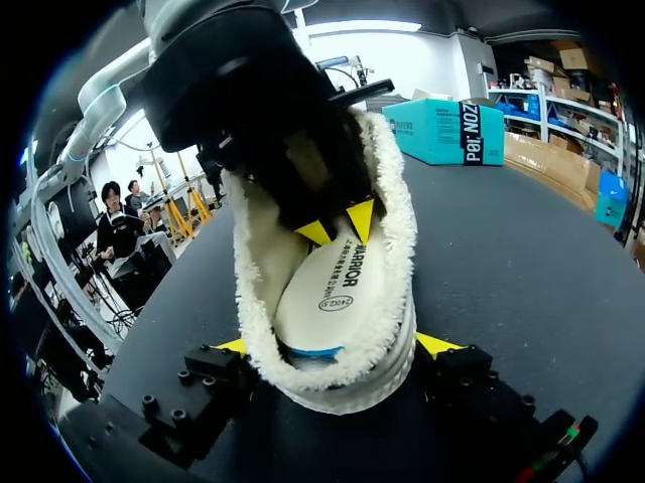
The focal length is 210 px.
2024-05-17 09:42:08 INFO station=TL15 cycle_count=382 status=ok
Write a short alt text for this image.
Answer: Robotic grippers handling a cream fleece-lined shoe in a workshop.
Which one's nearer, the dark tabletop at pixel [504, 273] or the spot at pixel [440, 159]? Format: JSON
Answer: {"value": "dark tabletop at pixel [504, 273]"}
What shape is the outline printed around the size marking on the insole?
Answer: An oval
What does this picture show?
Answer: A robot gripper with yellow tips reaches into a fluffy white shoe above a dark table, with a teal box, shelves and seated people in the background.
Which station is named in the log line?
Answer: TL15
